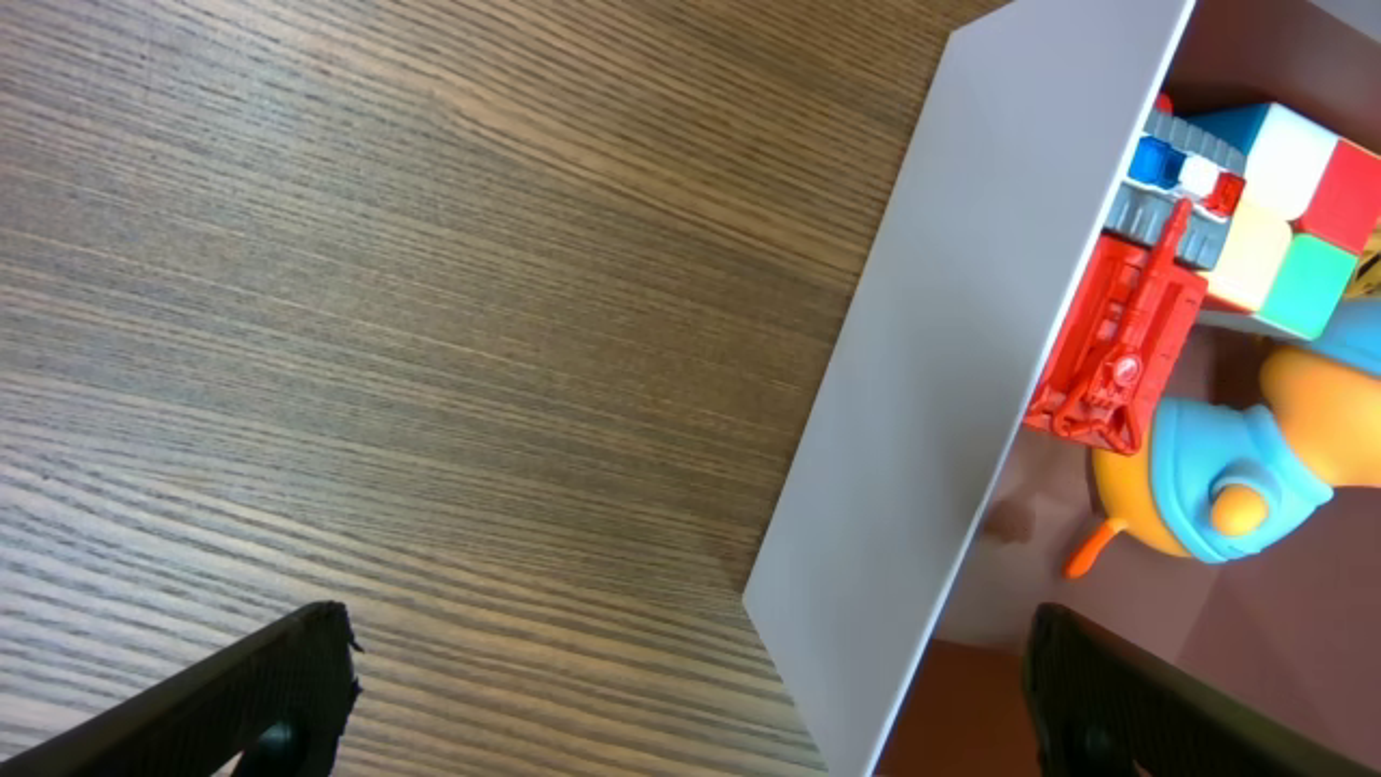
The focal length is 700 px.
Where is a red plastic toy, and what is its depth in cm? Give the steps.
Pixel: (1138, 298)
Edge pixels: (1079, 441), (1178, 202)
Size in the image = sqrt((1178 - 1079)^2 + (441 - 202)^2) = 259 px
Physical size: about 5.7 cm
Distance from the camera = focal length * physical size / size in the image = 700 * 5.7 / 259 = 15.4 cm
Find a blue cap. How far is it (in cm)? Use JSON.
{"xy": [1349, 342], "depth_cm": 19.2}
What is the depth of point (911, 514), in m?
0.16
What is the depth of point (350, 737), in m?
0.22
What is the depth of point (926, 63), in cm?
21.0
